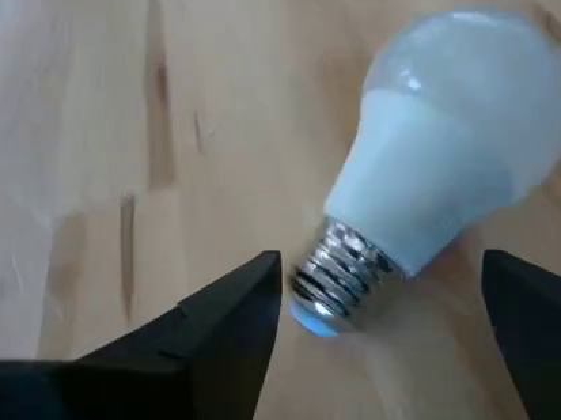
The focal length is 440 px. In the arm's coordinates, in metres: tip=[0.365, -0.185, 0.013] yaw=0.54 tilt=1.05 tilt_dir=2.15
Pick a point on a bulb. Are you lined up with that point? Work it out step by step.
Bulb: pixel (463, 140)
Where the gripper would land if it went straight down: (388, 270)
Offset right in the image ≈ 0.019 m
Offset up in the image ≈ 0.022 m
Image right, in the arm's axes = (cos(yaw), sin(yaw)) = (cos(0.54), sin(0.54)) = (0.858, 0.514)
Image up, in the arm's axes = (-sin(yaw), cos(yaw)) = (-0.514, 0.858)
Move = offset right * image right + offset up * image up = 0.019 * (0.858, 0.514) + 0.022 * (-0.514, 0.858) = (0.005, 0.029) m
Goal = tip + move = (0.365, -0.185) + (0.005, 0.029) = (0.370, -0.156) m
Length of the move = sqrt(0.005^2 + 0.029^2) = 0.029 m
Lined up (within 0.02 m)? 0.029 >= 0.02, so no
